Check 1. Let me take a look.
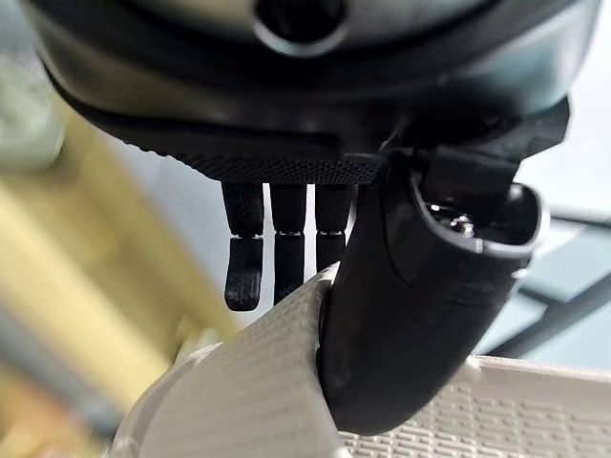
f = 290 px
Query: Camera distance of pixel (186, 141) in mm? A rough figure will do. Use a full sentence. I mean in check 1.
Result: The camera is separated from pixel (186, 141) by 61 mm.
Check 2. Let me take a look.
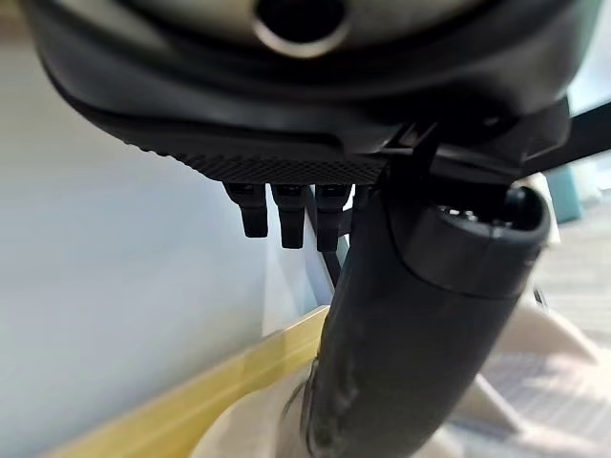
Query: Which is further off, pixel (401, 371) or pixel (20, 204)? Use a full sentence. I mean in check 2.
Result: Given pixel (401, 371) and pixel (20, 204), the farther one from the lens is pixel (20, 204).
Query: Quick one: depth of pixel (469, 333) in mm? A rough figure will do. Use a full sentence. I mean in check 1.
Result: Measured from the camera, pixel (469, 333) is 69 mm away.
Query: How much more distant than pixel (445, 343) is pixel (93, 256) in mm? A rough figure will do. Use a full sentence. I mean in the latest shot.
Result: Pixel (93, 256) is more remote from the camera than pixel (445, 343) by 122 mm.
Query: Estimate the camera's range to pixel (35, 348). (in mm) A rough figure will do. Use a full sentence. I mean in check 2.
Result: Pixel (35, 348) lies at roughly 169 mm from the camera.
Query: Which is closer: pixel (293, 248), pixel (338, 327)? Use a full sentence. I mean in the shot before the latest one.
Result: Of pixel (293, 248) and pixel (338, 327), the one in front from the camera's view is pixel (338, 327).
